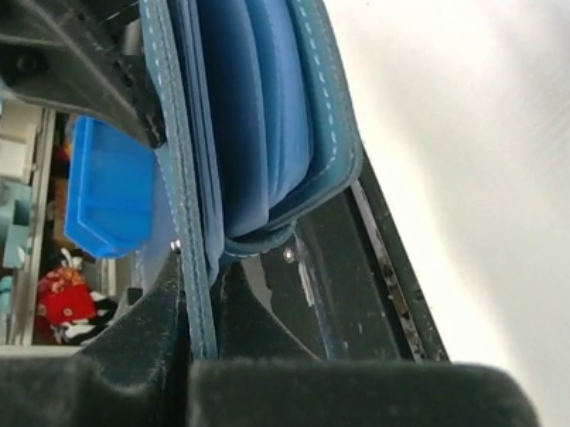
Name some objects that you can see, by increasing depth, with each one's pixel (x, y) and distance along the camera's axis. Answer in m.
blue plastic tray: [109, 202], 0.843 m
red cloth item: [64, 296], 2.150 m

